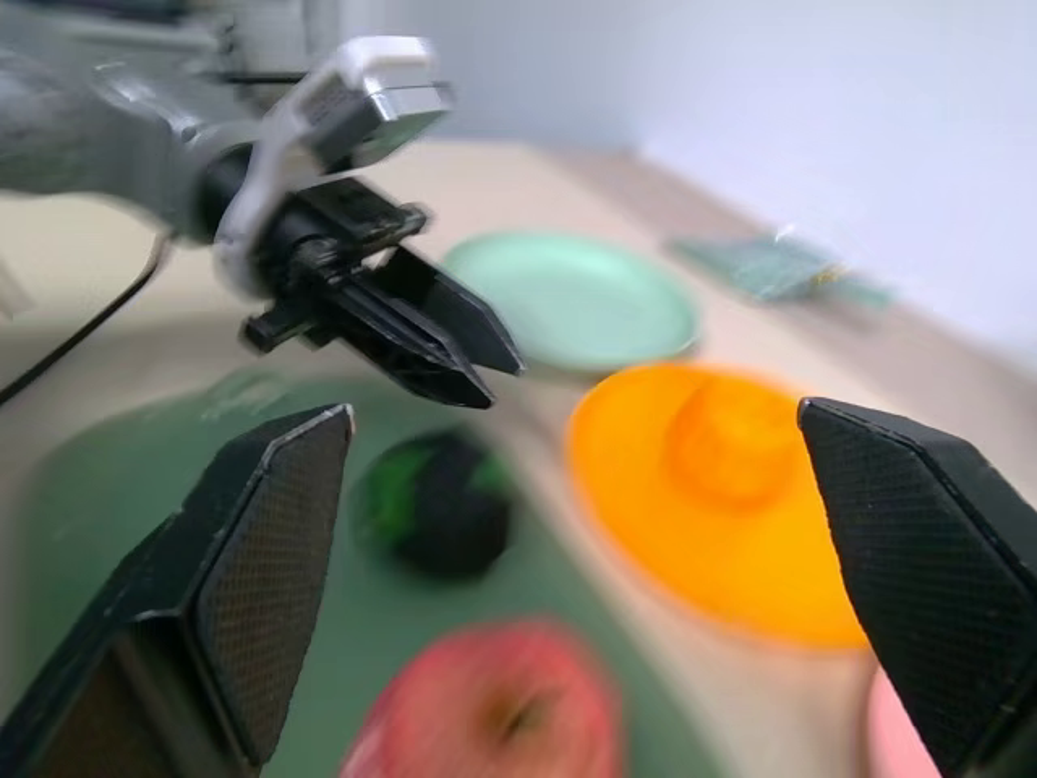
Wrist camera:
Prompt: Could a parallel gripper set to 5 inches close around the green-and-black ball?
Response: yep

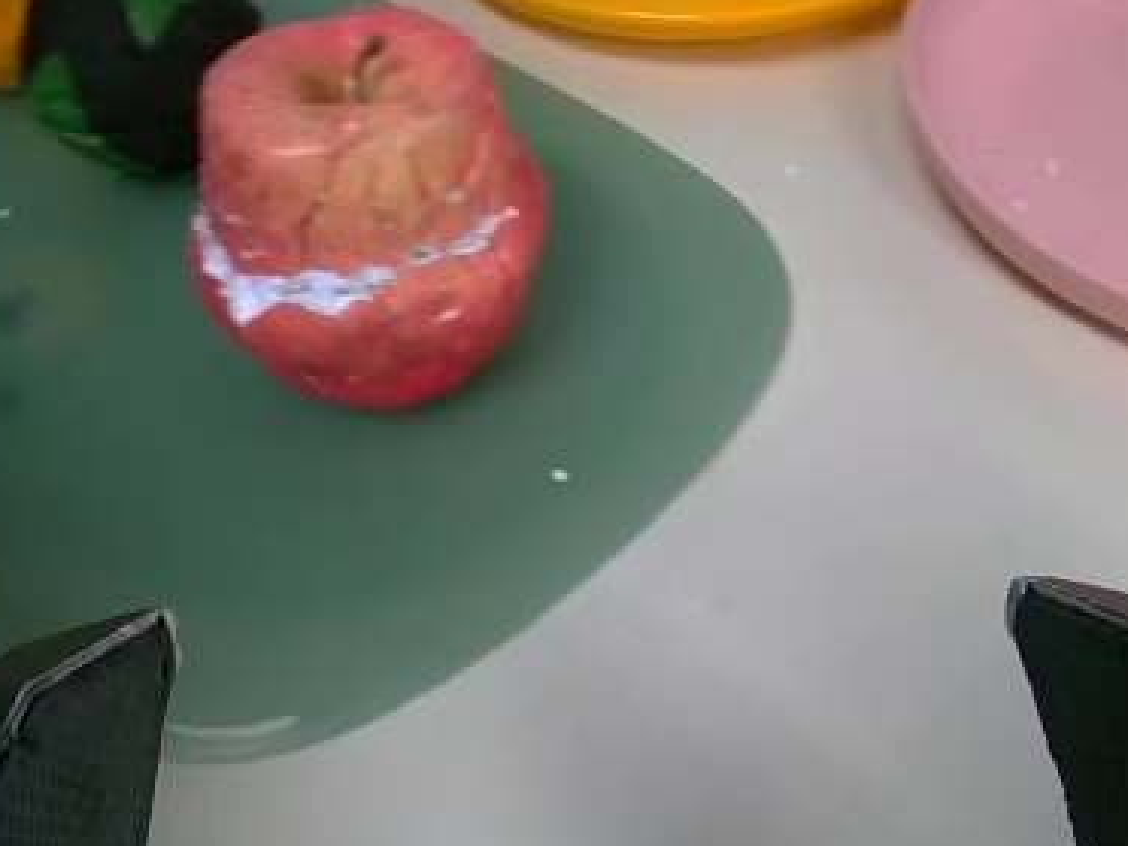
Prompt: Could a parallel gripper set to 4 inches close around the apple?
Response: yep

